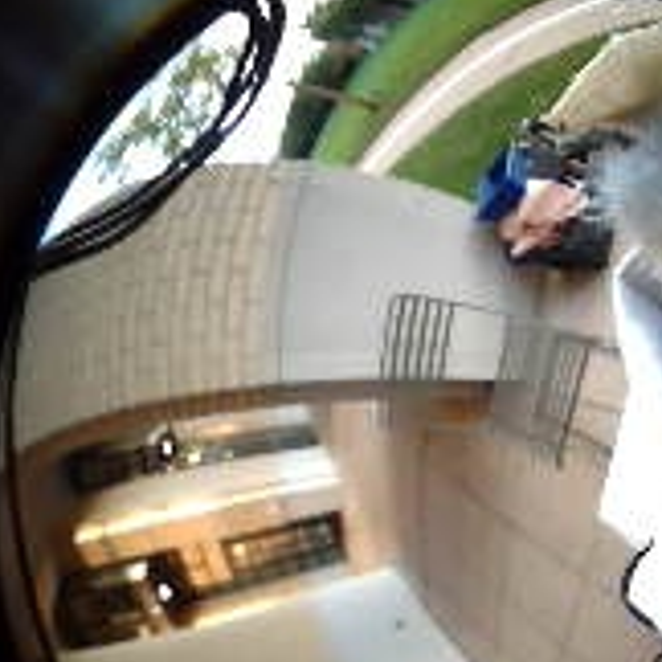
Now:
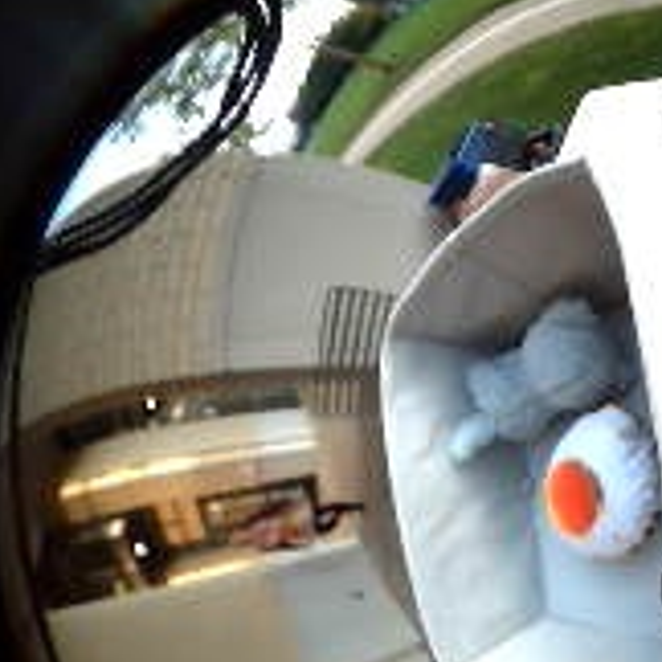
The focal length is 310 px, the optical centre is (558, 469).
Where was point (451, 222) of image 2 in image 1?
[498, 239]
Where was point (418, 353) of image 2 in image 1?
[633, 300]
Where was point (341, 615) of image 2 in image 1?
[382, 646]
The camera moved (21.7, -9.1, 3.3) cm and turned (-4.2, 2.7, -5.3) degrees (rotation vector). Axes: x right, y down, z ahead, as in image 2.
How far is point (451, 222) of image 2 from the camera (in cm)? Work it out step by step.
In image 1: (498, 239)
Lens distortion: too large to triangulate
Estimated depth ≈ 106.5 cm
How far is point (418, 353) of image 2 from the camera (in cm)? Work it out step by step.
In image 1: (633, 300)
Lens distortion: too large to triangulate
Estimated depth ≈ 26.6 cm
